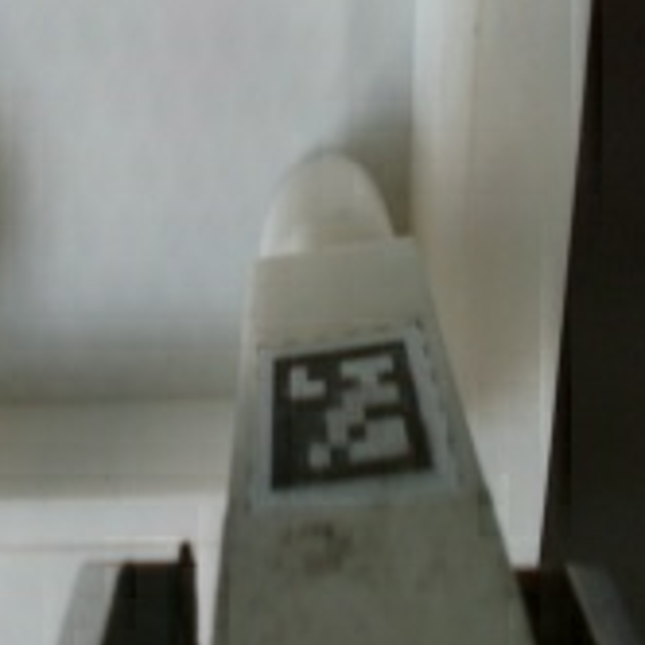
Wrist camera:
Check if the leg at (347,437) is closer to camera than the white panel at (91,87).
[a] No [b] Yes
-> [b]
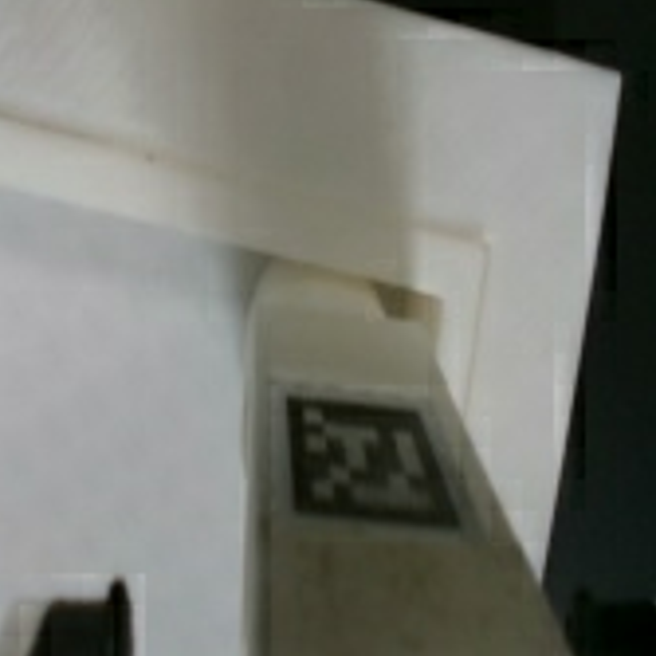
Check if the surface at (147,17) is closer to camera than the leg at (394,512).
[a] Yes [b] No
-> [b]
